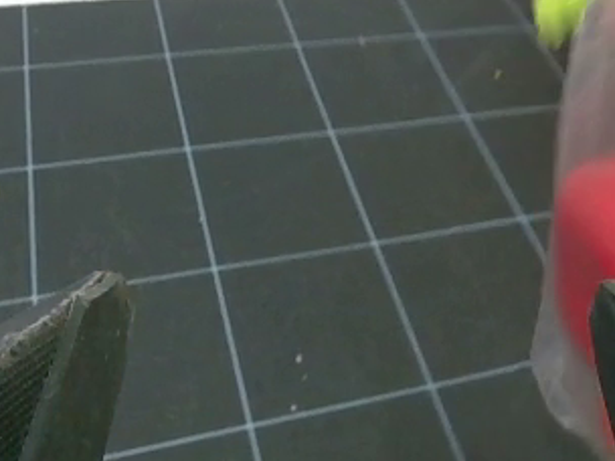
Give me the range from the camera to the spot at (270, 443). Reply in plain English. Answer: The distance from the camera to the spot at (270, 443) comes out to 0.419 m.
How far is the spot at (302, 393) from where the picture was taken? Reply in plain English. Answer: The distance from the camera to the spot at (302, 393) is 0.440 m.
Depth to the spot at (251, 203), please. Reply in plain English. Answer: The z-distance from the camera to the spot at (251, 203) is 0.529 m.
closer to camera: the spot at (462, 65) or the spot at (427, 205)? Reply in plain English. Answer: Between the spot at (462, 65) and the spot at (427, 205), the one closer to the camera is the spot at (427, 205).
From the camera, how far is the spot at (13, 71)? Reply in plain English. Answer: The scene depth at the spot at (13, 71) is 0.598 m.
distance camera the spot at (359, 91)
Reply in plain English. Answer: The estimated depth of the spot at (359, 91) from the camera is 0.612 m.
